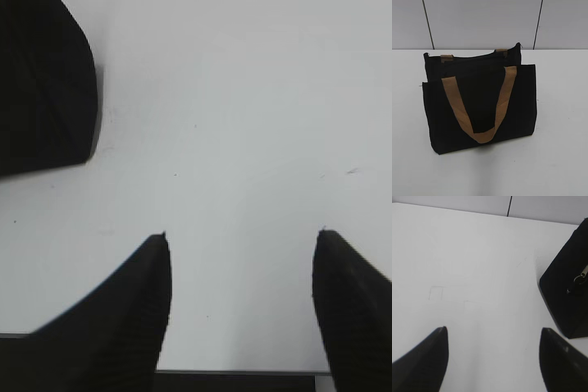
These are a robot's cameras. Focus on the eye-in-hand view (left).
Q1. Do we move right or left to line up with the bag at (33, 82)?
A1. Left

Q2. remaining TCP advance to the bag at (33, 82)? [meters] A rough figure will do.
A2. About 0.24 meters

